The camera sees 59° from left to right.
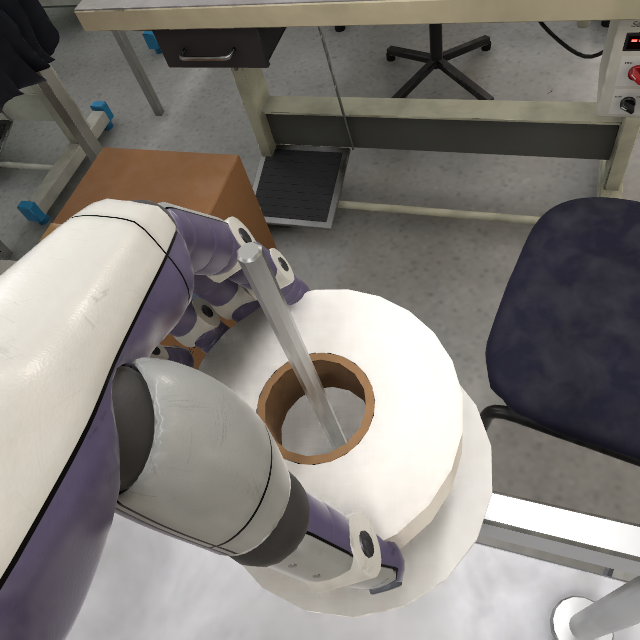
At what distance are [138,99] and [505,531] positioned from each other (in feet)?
8.133

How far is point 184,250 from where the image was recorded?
133 millimetres

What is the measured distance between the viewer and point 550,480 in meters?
1.234

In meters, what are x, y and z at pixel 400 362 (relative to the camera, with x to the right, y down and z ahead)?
(0.027, 0.014, 0.191)

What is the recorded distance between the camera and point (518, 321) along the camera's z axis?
890 mm

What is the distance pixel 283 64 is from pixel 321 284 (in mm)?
1128

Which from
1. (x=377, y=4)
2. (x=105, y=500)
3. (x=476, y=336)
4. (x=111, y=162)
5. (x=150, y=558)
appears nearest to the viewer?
(x=105, y=500)

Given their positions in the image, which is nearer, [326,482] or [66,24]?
[326,482]

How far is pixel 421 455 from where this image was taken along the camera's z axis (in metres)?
0.172

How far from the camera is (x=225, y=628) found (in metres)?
0.490

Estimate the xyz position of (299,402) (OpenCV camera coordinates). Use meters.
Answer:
(-0.009, 0.037, 0.251)

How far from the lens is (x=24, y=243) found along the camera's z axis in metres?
1.998

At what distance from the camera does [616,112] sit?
988 millimetres

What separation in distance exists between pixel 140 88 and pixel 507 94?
1.480 meters

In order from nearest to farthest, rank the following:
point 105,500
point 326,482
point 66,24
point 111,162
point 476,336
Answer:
point 105,500
point 326,482
point 111,162
point 476,336
point 66,24

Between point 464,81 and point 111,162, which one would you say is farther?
point 464,81

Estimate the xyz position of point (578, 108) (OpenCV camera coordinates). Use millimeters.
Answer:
(646, -528, 1418)

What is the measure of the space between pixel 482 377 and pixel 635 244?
1.820ft

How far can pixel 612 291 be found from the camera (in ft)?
2.885

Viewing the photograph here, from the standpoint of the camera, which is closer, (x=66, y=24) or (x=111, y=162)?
(x=111, y=162)

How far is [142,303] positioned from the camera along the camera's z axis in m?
0.109

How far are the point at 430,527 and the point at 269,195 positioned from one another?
161.9 centimetres

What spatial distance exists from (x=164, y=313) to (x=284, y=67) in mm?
2373
